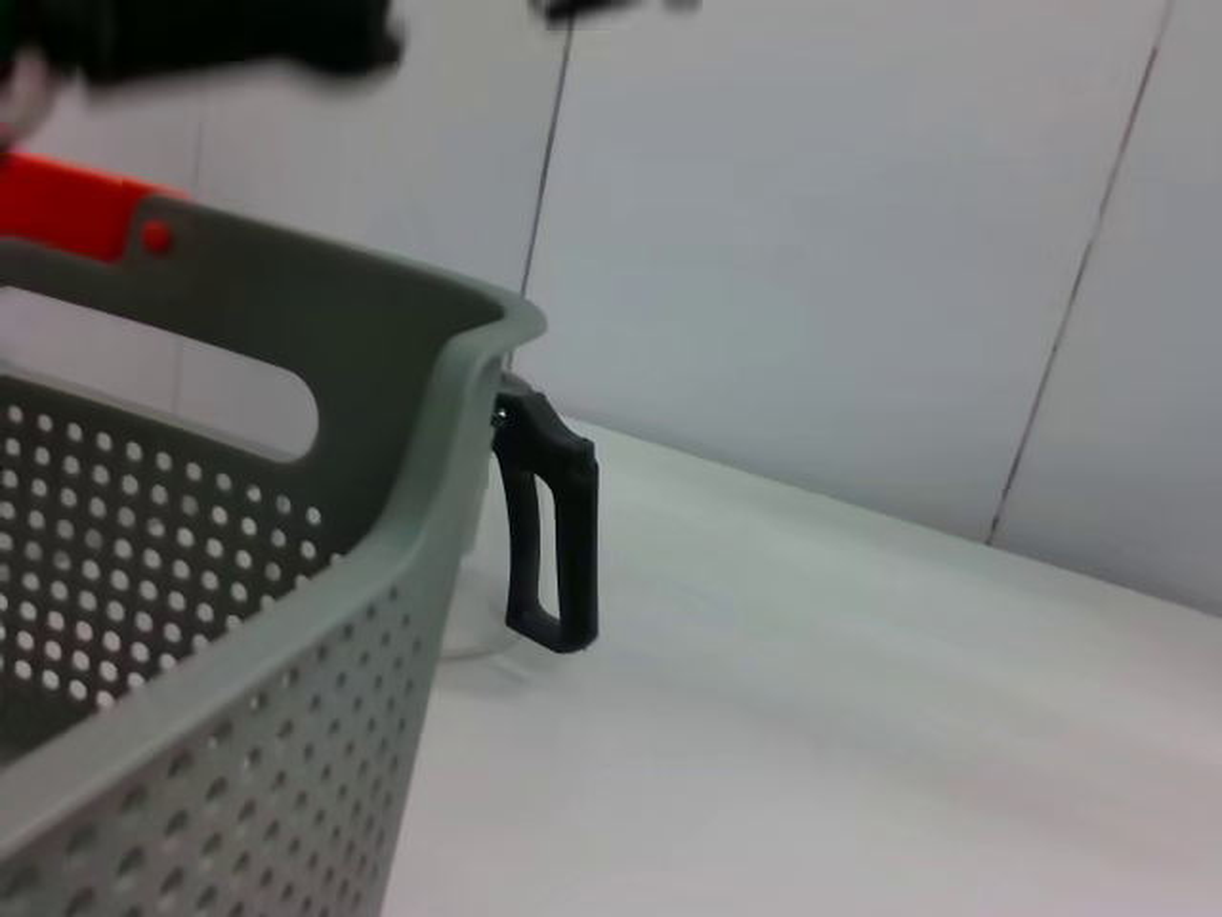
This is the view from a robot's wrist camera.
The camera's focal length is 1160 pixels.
When adding a border on one side to centre the grey-green perforated storage bin at <226, 610>, which side gets the border, right or left?
(A) right
(B) left
B
Where would you grab the grey-green perforated storage bin at <226, 610>, its left or right side, to pull it out toward the nearest side edge of the image?
(A) right
(B) left
B
